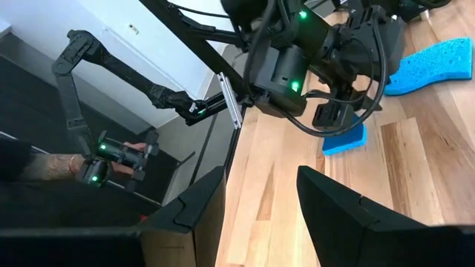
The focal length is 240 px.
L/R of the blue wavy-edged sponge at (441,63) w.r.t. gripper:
right
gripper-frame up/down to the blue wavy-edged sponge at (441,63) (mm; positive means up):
33
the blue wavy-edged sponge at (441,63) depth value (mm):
328
